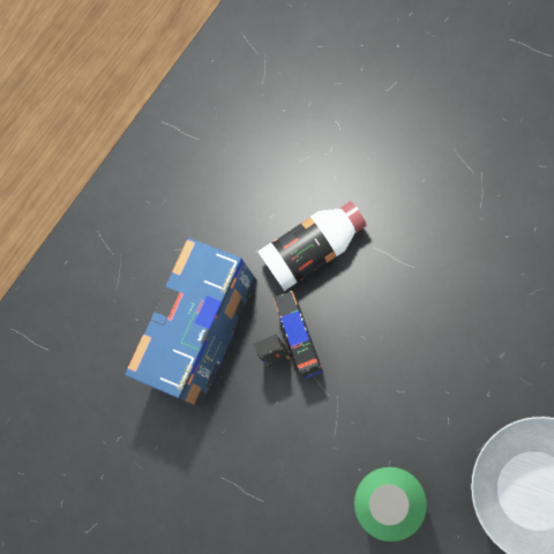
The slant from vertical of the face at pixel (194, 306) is 90 deg.
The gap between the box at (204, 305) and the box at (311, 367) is 0.03 m.
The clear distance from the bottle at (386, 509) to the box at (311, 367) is 0.11 m.
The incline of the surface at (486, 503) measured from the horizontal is 57 deg.
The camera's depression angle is 73 deg.
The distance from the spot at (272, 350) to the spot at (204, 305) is 0.08 m.
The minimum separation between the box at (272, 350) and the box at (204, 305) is 0.04 m.
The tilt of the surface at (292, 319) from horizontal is 0 deg.
